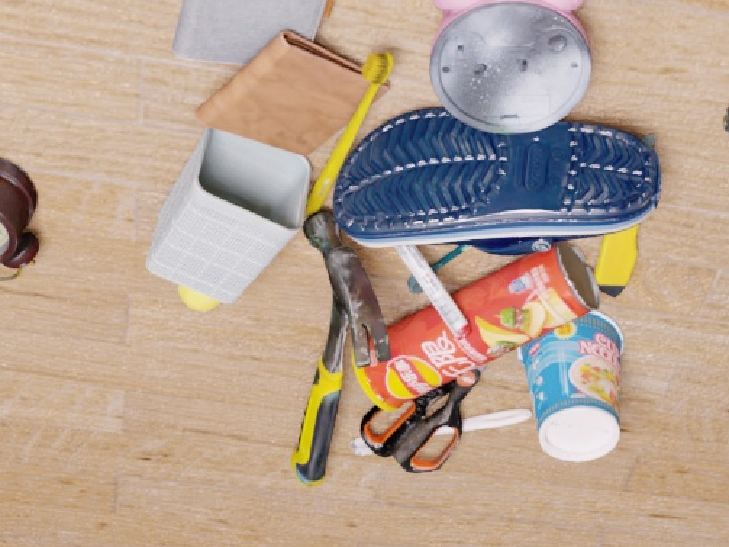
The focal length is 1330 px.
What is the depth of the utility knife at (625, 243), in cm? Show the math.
Opposite edges: (647, 134), (607, 295)
True span across the line of sight ≈ 13.8 cm
Span in pixels = √((647 − 607)² + (295 − 134)²) = 166 px
Depth = focal length × true span / span in pixels = 1330 × 13.8 / 166 = 110.6 cm
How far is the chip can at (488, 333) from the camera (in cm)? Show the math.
Opposite edges: (359, 383), (590, 267)
True span across the line of sight ≈ 22.2 cm
Span in pixels = √((590 − 359)² + (383 − 267)²) = 258 px
Depth = focal length × true span / span in pixels = 1330 × 22.2 / 258 = 114.4 cm
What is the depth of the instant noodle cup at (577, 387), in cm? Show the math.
Opposite edges: (587, 314), (587, 462)
True span across the line of sight ≈ 13.0 cm
Span in pixels = 462 − 314 = 148 px
Depth = focal length × true span / span in pixels = 1330 × 13.0 / 148 = 116.8 cm
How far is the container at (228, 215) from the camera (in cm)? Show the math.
Opposite edges: (260, 142), (202, 294)
True span across the line of sight ≈ 12.8 cm
Span in pixels = √((260 − 202)² + (294 − 142)²) = 163 px
Depth = focal length × true span / span in pixels = 1330 × 12.8 / 163 = 104.4 cm
